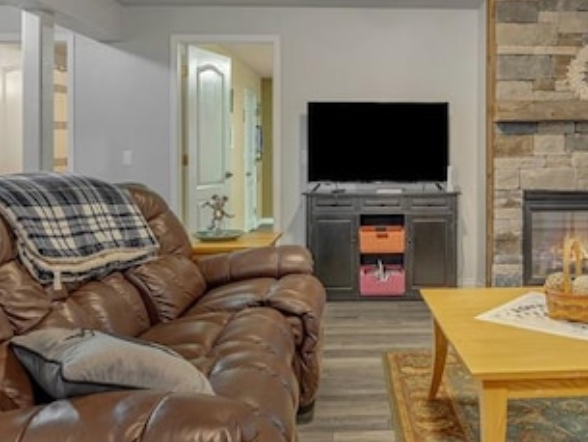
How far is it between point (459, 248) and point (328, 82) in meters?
1.83

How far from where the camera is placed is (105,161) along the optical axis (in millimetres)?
5477

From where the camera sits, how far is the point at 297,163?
17.1 feet

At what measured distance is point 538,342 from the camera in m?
1.99

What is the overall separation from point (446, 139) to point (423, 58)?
76 cm

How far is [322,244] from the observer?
15.8ft

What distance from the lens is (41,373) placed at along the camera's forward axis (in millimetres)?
1640

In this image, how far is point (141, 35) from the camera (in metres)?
5.28

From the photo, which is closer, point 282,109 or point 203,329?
point 203,329

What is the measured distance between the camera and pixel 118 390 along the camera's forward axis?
1.47m

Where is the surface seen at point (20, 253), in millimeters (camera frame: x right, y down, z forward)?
(-874, 94, 2157)

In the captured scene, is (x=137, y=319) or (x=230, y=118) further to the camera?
(x=230, y=118)

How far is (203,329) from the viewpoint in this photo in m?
2.45

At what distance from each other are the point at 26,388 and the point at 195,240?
8.05 ft

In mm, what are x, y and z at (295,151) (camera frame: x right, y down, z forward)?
(37, -611, 5191)

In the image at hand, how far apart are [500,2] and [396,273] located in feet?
7.48

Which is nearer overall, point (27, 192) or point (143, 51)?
point (27, 192)

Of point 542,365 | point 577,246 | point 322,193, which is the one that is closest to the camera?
point 542,365

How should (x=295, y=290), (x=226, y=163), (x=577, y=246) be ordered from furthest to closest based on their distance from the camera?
(x=226, y=163), (x=295, y=290), (x=577, y=246)

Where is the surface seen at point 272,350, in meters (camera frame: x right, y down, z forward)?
(-0.06, 0.43, 2.12)

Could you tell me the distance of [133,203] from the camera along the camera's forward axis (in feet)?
9.84

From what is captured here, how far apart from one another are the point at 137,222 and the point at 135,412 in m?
1.58

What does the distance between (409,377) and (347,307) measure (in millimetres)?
1549
